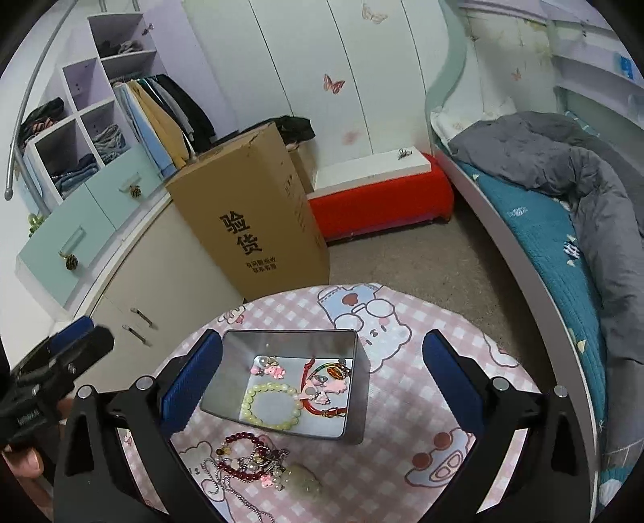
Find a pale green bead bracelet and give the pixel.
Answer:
(270, 404)

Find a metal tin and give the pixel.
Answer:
[358, 410]

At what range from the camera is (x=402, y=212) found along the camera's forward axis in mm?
1278

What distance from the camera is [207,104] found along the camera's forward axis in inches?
43.46

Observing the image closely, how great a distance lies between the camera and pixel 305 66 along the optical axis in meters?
1.045

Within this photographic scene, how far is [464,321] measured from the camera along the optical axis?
233mm

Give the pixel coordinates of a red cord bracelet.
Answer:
(310, 406)

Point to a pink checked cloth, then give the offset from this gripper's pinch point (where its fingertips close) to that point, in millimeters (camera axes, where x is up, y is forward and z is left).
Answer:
[403, 443], offset (-125, 40, -72)

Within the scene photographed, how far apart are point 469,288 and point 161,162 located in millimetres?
1515

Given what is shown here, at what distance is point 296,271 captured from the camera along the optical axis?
1.130 meters

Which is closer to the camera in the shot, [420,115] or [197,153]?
[197,153]

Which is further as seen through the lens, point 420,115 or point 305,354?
point 420,115

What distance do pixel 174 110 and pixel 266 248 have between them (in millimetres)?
884

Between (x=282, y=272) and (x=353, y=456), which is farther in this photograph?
(x=282, y=272)

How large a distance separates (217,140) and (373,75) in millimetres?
957

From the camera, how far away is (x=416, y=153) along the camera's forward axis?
123.5 cm

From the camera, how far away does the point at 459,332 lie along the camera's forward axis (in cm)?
22.3

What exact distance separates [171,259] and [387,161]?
1.184m

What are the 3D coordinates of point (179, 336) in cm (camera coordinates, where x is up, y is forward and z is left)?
(-28.4, 81.5, 54.5)

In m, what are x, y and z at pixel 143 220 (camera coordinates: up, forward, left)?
(0.167, 0.801, 0.714)

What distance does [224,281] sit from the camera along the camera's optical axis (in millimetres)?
1171

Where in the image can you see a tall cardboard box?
(257,213)
